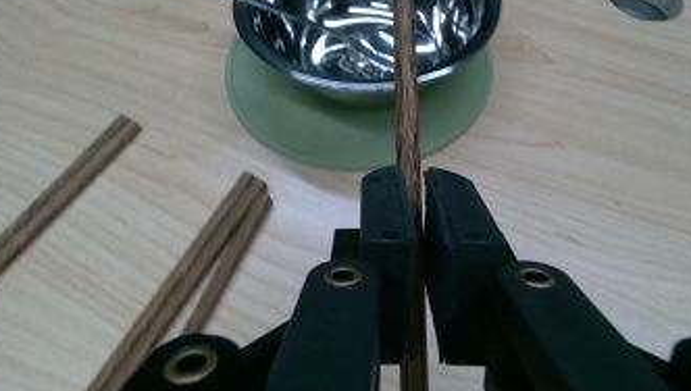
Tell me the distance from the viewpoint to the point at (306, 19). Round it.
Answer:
around 26 cm
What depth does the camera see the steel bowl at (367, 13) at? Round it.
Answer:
around 28 cm
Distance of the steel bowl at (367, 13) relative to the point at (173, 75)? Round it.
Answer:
around 13 cm
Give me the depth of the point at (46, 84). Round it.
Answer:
around 29 cm
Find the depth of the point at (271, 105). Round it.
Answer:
around 26 cm
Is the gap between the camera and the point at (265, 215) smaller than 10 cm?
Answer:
no
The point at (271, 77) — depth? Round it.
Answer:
around 27 cm
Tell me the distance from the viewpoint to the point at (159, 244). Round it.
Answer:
around 23 cm
